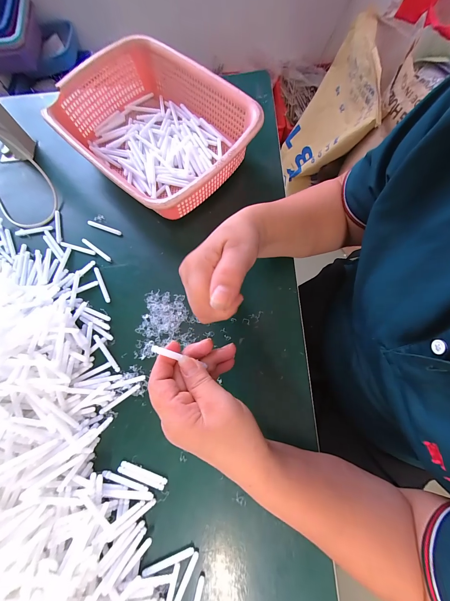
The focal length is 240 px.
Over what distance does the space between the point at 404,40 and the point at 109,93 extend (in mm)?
1051

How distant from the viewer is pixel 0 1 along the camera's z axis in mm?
751

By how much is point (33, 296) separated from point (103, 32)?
1196mm

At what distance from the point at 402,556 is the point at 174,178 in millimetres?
503

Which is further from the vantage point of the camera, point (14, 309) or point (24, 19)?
point (24, 19)

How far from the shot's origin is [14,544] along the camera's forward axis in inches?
9.61

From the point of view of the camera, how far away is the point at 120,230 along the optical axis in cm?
38.4

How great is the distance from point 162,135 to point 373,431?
585 millimetres

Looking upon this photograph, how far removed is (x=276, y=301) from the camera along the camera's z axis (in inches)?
13.48

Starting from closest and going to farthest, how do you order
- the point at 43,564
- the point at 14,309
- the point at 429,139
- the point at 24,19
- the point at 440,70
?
the point at 429,139 < the point at 43,564 < the point at 14,309 < the point at 440,70 < the point at 24,19

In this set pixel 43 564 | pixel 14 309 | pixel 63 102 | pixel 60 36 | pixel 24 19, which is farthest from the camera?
pixel 60 36

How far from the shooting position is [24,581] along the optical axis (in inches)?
9.35

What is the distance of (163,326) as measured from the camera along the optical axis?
0.336 meters

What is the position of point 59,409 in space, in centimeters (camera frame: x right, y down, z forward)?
(-19.9, 13.1, 29.5)

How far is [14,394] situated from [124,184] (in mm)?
284

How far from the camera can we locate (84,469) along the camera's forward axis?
0.290 m

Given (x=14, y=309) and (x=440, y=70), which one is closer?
(x=14, y=309)

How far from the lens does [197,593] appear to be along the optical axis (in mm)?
258

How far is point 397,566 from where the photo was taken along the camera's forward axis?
20.7 centimetres

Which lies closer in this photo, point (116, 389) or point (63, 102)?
point (116, 389)

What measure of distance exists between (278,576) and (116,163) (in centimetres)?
58.8

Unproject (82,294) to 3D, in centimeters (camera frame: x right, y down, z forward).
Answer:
(-20.8, -0.9, 35.8)

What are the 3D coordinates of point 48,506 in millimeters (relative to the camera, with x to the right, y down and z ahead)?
(-189, 220, 262)
